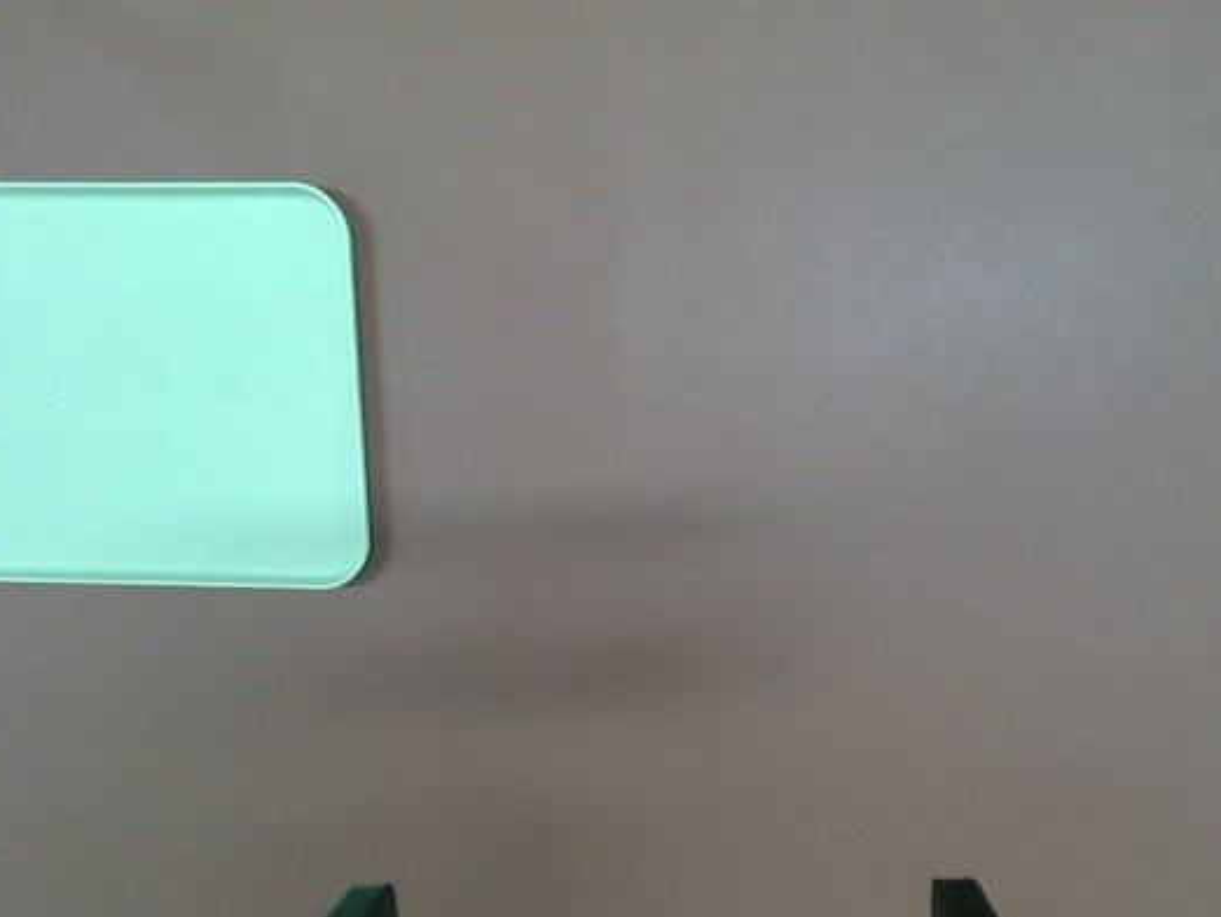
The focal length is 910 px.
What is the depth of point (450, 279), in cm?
58.7
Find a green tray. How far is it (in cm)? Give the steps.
Pixel: (167, 380)
Endpoints: (170, 185), (170, 583)
Span in pixels = 583 − 185 = 398 px
Physical span ≈ 26.7 cm
Distance from the camera = focal length × physical span / span in pixels = 910 × 26.7 / 398 = 61.0 cm
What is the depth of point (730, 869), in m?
0.658
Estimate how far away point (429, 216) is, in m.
0.579
